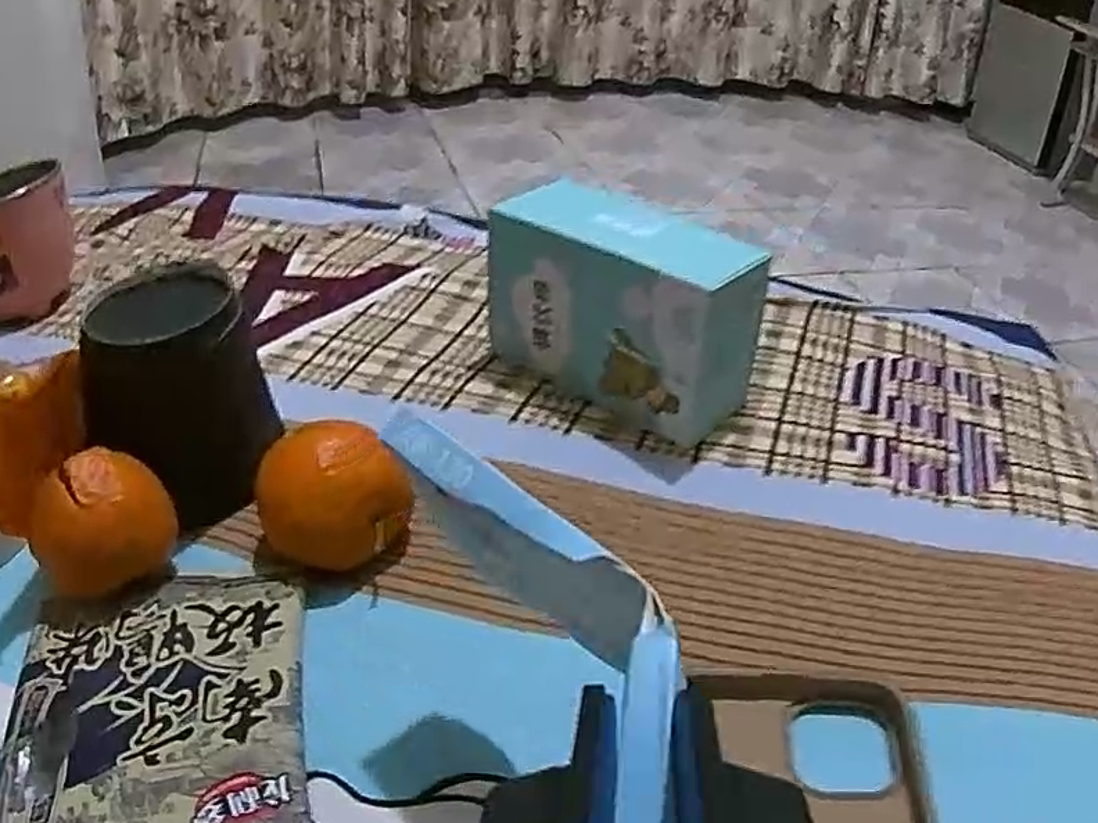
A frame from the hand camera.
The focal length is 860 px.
(1) Find the distance between the blue box and the camera. (Unit: mm) Format: JSON
Solution: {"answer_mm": 310}
(2) Do you know how wide the blue box is, in mm? Format: JSON
Solution: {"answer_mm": 80}
(3) I'd like the real length of the blue box, please. (Unit: mm) Format: JSON
Solution: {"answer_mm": 114}
